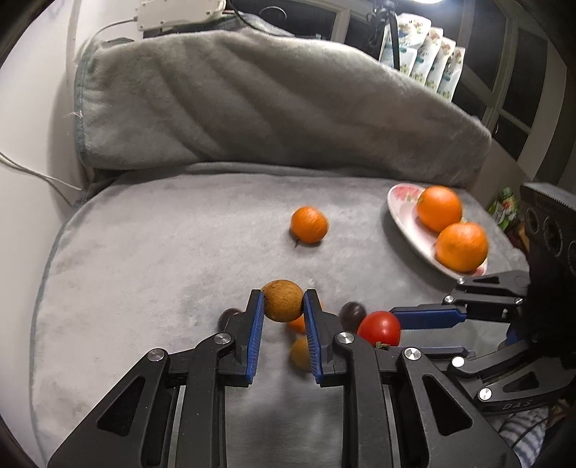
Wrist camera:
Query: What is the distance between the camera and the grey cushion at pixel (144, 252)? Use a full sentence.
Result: The camera is separated from the grey cushion at pixel (144, 252) by 17.7 cm.
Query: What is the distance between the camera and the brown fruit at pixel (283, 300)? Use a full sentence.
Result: The camera is separated from the brown fruit at pixel (283, 300) by 11.9 cm.
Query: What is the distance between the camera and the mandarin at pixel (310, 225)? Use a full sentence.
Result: The camera is separated from the mandarin at pixel (310, 225) by 20.4 cm.
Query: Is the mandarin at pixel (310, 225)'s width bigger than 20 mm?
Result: Yes.
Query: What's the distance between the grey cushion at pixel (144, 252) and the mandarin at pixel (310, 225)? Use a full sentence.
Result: distance from the grey cushion at pixel (144, 252) to the mandarin at pixel (310, 225) is roughly 15.9 cm
